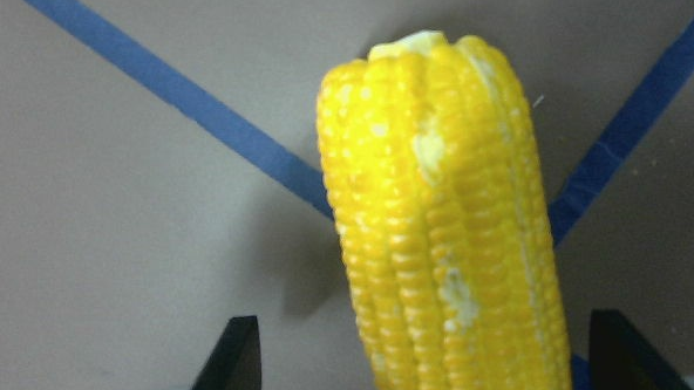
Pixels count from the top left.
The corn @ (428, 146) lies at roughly 4.3 in from the camera.
